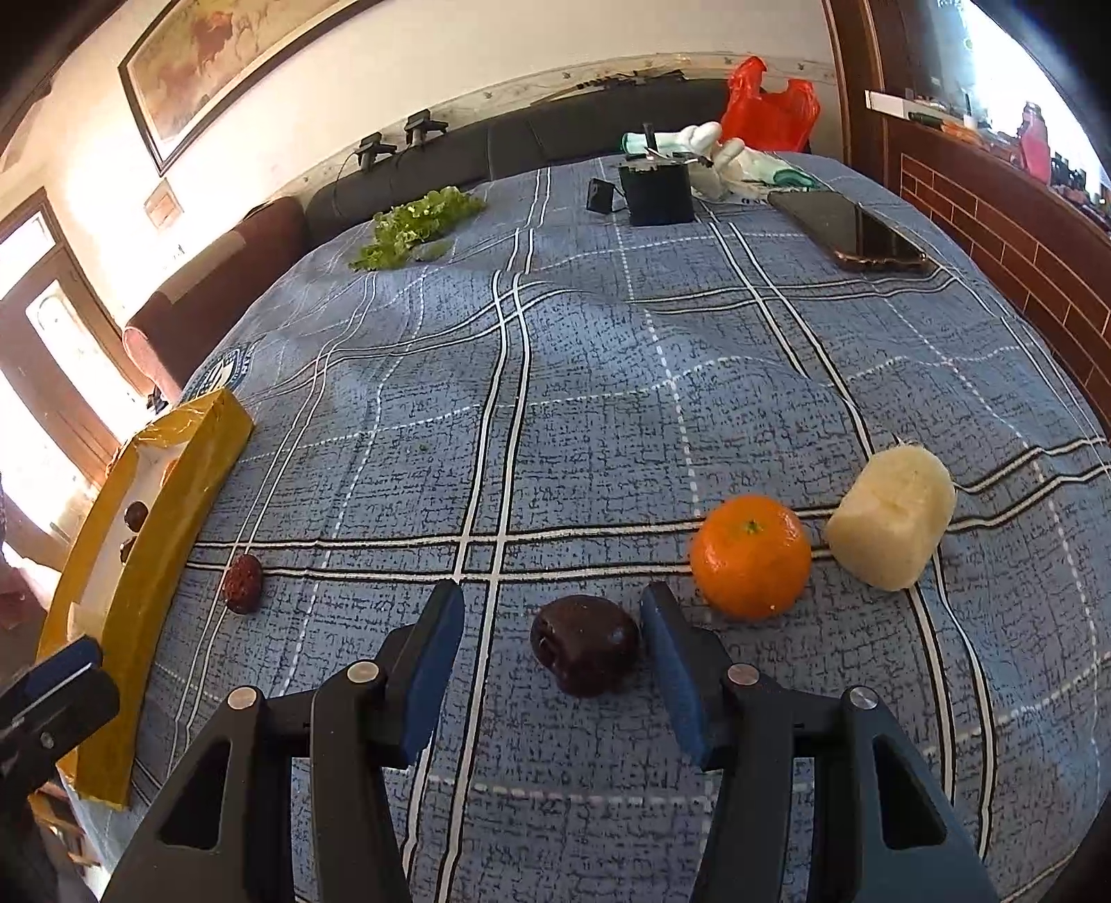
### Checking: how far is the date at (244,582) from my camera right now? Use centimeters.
16.0 centimeters.

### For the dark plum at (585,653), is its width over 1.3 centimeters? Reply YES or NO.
YES.

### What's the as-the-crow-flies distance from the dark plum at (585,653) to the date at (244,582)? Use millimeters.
164 millimeters.

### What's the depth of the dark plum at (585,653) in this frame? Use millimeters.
102 millimeters.

